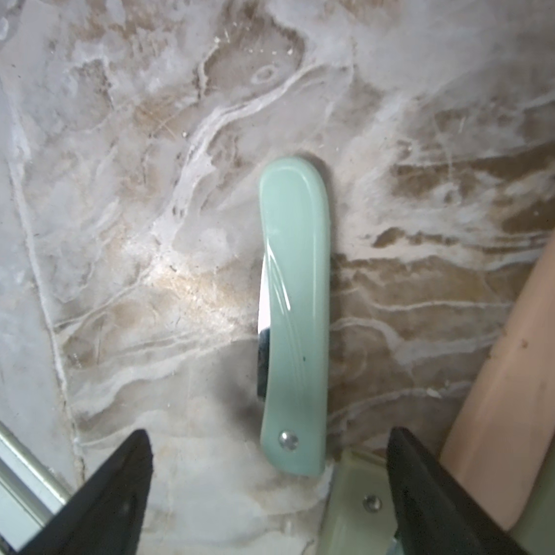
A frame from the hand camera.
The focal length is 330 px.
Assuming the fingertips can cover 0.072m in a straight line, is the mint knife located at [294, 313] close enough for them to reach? Yep
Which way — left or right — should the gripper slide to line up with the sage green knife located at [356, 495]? Right
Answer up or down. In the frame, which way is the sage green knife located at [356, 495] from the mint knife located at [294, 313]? Down
